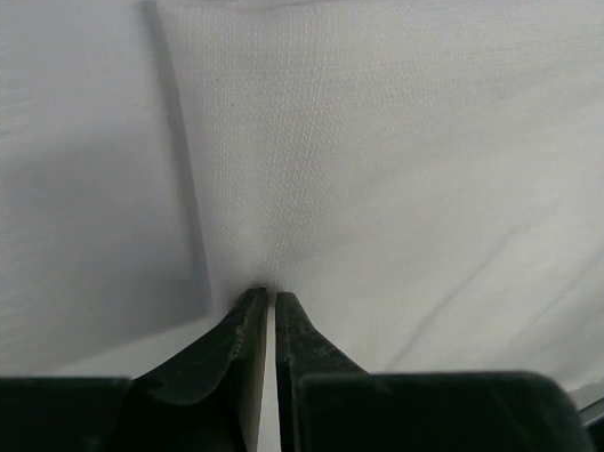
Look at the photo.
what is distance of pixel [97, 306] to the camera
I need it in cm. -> Roughly 12.5 cm.
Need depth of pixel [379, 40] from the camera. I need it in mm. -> Its depth is about 123 mm.
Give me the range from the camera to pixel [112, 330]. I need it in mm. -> 131 mm or so.
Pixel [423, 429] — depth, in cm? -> It's 3.1 cm away.
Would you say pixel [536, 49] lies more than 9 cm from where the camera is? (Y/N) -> Y
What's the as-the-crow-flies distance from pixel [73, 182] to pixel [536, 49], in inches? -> Approximately 5.7 in.
